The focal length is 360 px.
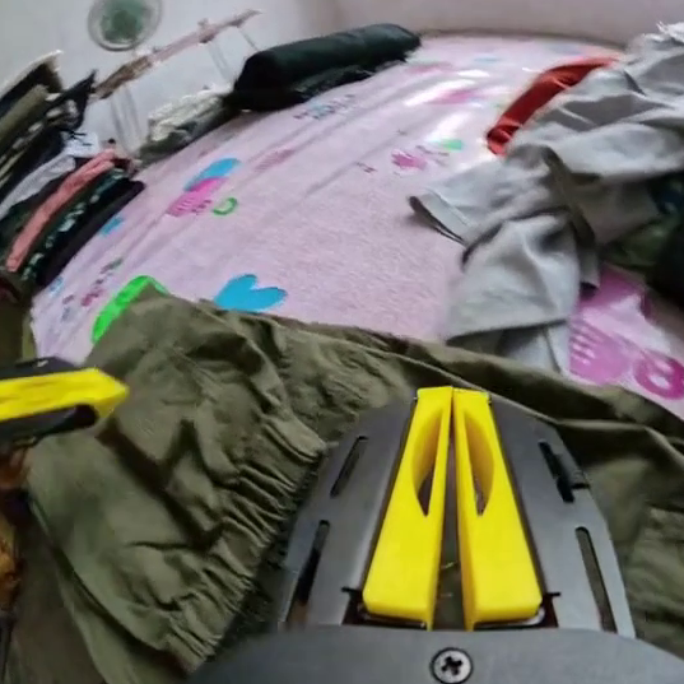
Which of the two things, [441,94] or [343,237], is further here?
[441,94]

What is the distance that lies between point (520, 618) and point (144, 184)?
59.01 inches

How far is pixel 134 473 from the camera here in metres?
0.312

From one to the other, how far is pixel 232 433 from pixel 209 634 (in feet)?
0.462

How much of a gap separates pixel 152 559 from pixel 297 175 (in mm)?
658

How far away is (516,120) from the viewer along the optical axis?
1.769ft

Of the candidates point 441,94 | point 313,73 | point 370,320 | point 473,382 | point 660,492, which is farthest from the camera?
point 313,73

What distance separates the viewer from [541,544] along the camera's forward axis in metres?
0.054

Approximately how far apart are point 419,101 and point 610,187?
0.726m

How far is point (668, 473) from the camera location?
146 mm

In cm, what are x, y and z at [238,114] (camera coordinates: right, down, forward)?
(-49.5, -97.8, 140.2)

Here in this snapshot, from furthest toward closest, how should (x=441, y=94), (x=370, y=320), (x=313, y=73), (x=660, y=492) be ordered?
(x=313, y=73)
(x=441, y=94)
(x=370, y=320)
(x=660, y=492)

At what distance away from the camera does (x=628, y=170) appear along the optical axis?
0.258 metres

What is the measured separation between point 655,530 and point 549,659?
0.632ft

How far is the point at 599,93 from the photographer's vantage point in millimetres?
353

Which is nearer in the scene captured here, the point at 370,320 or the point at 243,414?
the point at 243,414

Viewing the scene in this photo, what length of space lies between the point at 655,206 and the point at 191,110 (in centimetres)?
169.2

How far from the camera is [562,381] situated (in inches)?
8.19

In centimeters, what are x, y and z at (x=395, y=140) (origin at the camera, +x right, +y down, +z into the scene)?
(8.7, -40.6, 66.4)

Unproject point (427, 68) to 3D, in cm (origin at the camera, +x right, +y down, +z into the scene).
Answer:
(24.5, -102.9, 110.9)

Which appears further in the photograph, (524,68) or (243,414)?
(524,68)

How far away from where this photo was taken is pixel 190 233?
2.198 ft

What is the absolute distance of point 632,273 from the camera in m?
0.295
